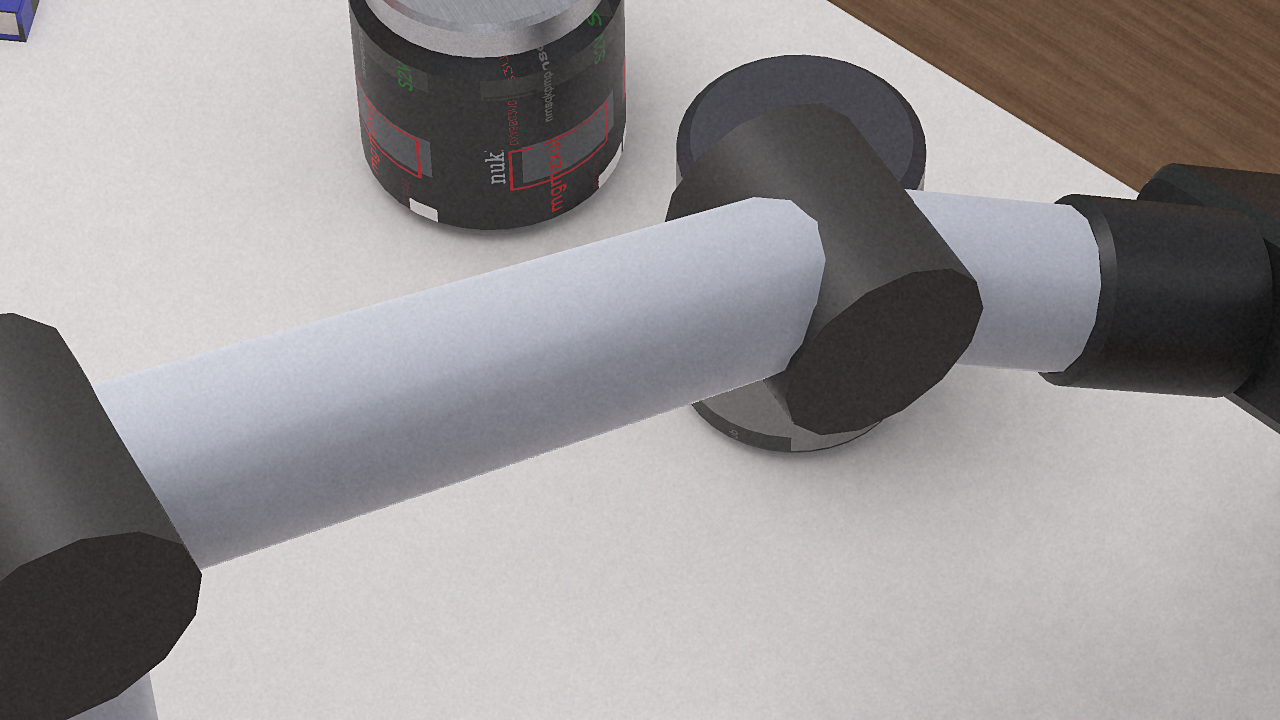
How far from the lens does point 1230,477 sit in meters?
1.185

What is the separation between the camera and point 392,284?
1.235 meters

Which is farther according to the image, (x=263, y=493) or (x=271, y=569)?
(x=271, y=569)

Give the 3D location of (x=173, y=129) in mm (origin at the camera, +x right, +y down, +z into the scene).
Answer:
(-156, -77, 1276)

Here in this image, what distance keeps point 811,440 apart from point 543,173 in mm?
126

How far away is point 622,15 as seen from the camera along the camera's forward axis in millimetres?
1214

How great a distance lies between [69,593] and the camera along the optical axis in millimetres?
760

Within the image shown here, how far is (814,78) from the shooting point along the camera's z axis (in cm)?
114.1

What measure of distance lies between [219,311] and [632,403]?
350 mm

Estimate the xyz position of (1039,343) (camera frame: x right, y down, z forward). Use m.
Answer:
(0.104, -0.004, 0.995)

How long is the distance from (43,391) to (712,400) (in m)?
0.431

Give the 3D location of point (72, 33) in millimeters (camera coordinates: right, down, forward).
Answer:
(-194, -111, 1303)

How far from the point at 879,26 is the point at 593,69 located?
112.0 centimetres

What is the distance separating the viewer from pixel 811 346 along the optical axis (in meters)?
0.951

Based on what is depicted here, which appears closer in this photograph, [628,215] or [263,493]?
[263,493]

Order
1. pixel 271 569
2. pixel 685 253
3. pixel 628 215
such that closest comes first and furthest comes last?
pixel 685 253 → pixel 271 569 → pixel 628 215

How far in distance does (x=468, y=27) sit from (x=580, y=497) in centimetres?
14.9

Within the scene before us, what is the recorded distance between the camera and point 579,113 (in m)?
1.213

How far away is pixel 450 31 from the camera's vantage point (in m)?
1.172

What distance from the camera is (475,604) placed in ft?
3.799

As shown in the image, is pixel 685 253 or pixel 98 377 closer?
pixel 685 253

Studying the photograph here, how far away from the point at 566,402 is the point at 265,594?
11.80 inches

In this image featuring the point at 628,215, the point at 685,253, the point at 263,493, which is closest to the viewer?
the point at 263,493
